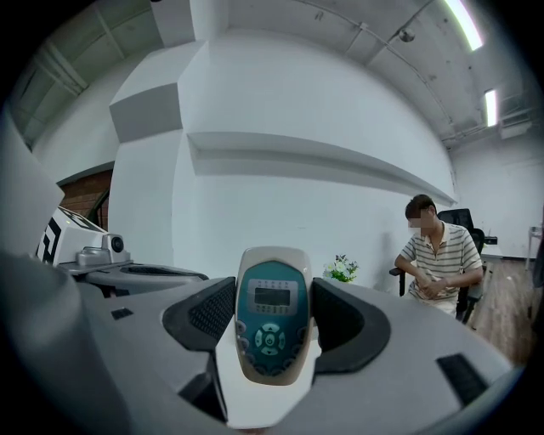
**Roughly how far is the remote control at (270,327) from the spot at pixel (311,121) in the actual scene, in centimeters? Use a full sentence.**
The distance of the remote control at (270,327) from the spot at pixel (311,121) is about 80.7 centimeters.

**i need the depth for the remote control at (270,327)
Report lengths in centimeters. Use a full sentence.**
The remote control at (270,327) appears at a camera distance of 6.9 centimeters.

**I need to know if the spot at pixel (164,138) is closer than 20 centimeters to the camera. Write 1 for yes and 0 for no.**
0

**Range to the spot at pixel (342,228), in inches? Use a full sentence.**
The range from the camera to the spot at pixel (342,228) is 30.6 inches.

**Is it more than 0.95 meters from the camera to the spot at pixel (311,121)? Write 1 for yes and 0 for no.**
0

